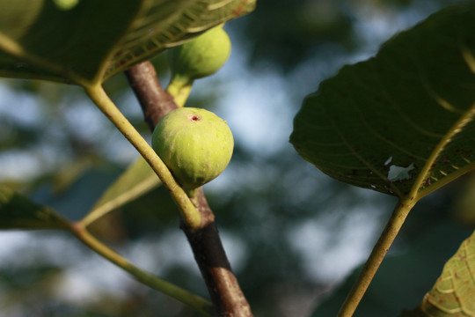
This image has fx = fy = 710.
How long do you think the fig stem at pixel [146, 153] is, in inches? 3 inches.
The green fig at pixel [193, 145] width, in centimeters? 4 centimeters.
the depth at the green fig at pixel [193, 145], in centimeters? 35 centimeters.
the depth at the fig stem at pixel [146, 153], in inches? 13 inches.
